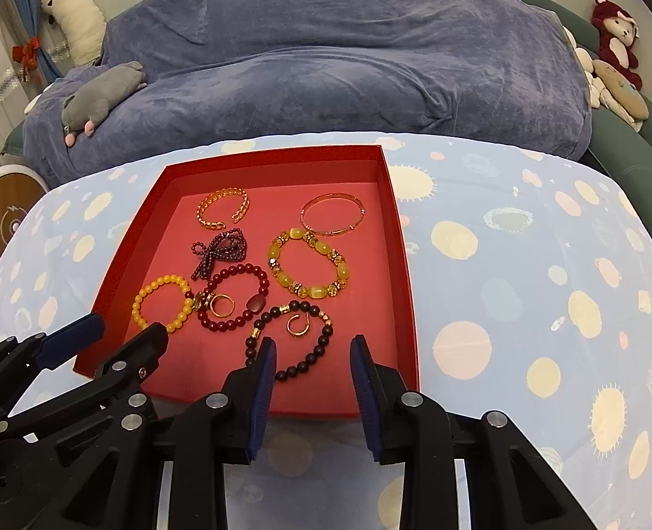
Can you tell me which is farther away, the tray located at <406, 288> or the small gold ear cuff located at <297, 326>?
Answer:
The small gold ear cuff.
What's the z-distance of the surface at <217, 82> from the camera?
Answer:
74.2 cm.
Please tell me whether the surface at <133, 282> or the surface at <400, 365> is farther from the camera.
Answer:
The surface at <133, 282>.
Would you say the surface at <184, 323> lies more than 30 cm from where the camera is? Return a boolean.
Answer:
False
If I'm looking through this camera, how far away is the surface at <144, 285>?
Answer:
24.2 cm.
